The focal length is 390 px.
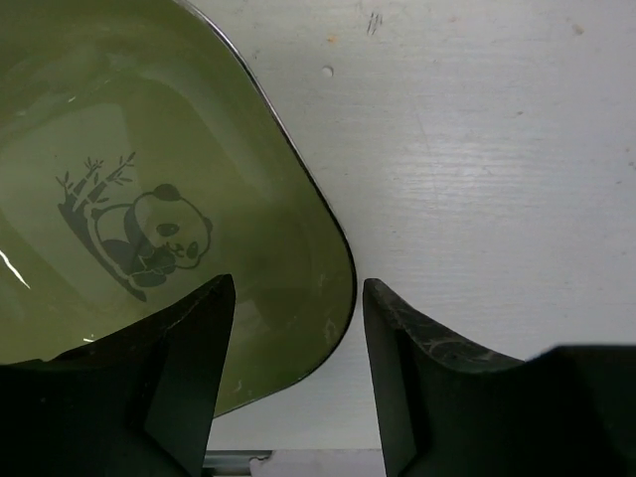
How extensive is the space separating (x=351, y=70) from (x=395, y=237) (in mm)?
65

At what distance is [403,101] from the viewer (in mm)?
135

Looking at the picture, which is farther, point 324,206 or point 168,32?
point 324,206

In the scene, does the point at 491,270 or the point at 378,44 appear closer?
the point at 378,44

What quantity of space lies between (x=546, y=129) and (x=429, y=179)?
44 millimetres

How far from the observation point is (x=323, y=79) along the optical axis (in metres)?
0.13

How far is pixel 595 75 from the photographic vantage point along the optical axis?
0.13 metres

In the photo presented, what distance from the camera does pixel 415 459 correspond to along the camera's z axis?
76 mm

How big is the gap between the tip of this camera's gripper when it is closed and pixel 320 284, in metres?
0.02

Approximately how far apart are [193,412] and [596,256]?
0.17 m

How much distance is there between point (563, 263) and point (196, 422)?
15.4 centimetres

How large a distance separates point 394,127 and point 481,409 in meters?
0.11

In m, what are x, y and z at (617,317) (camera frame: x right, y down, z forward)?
(0.138, 0.034, 0.174)

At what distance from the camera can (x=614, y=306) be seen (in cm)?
17.1

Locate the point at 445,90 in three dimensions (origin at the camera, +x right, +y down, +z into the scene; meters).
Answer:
(0.046, -0.052, 0.133)

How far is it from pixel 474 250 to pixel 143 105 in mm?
137

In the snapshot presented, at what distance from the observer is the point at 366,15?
4.86 inches

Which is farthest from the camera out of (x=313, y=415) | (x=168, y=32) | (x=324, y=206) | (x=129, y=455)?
(x=313, y=415)

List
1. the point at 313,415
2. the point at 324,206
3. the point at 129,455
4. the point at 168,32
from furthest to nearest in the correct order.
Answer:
1. the point at 313,415
2. the point at 324,206
3. the point at 168,32
4. the point at 129,455

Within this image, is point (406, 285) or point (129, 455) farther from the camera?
point (406, 285)

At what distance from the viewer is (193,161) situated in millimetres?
142

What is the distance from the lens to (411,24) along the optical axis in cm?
12.5

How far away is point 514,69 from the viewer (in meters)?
0.13

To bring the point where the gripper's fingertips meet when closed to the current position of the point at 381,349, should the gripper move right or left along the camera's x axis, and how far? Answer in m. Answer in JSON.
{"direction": "right", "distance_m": 0.025}

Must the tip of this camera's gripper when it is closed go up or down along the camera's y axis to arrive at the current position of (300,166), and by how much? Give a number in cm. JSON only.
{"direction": "up", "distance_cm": 4.5}

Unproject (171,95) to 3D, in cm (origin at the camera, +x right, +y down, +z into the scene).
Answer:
(-4.7, -5.0, 13.2)

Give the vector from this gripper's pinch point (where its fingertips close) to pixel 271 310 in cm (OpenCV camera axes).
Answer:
(-1.1, 1.3, 1.8)
